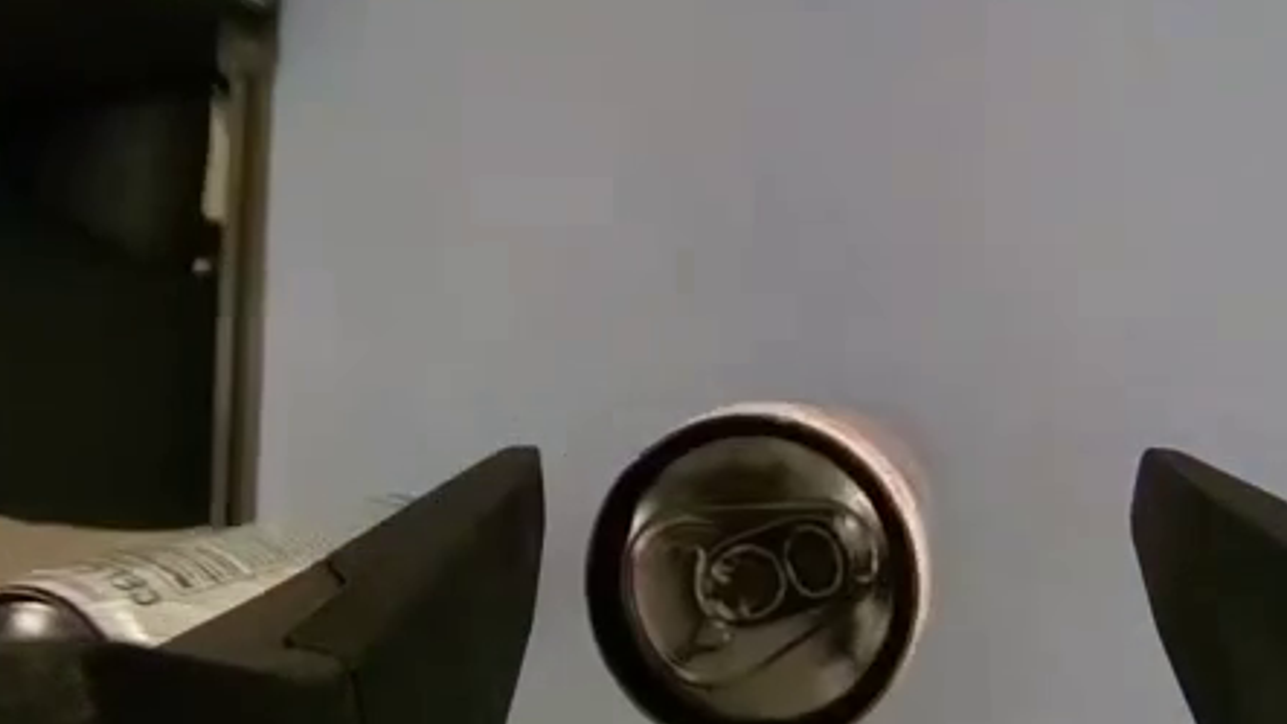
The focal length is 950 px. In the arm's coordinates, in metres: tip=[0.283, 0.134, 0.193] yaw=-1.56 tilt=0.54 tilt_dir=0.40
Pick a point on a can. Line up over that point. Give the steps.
Can: at (756, 562)
Spot straight below the gripper: (894, 485)
Offset right in the picture ≈ -0.022 m
Offset up in the picture ≈ -0.013 m
Picture right, in the arm's axes = (cos(yaw), sin(yaw)) = (cos(-1.56), sin(-1.56)) = (0.011, -1.000)
Picture up, in the arm's axes = (-sin(yaw), cos(yaw)) = (1.000, 0.011)
Move = offset right × picture right + offset up × picture up = -0.022 × (0.011, -1.000) + (-0.013) × (1.000, 0.011) = (-0.013, 0.022) m
New position = tip + move = (0.283, 0.134) + (-0.013, 0.022) = (0.270, 0.156) m
Distance to move = √((-0.013)² + 0.022²) = 0.026 m
Lined up already (within 0.02 m)? 0.026 ≥ 0.02, so no
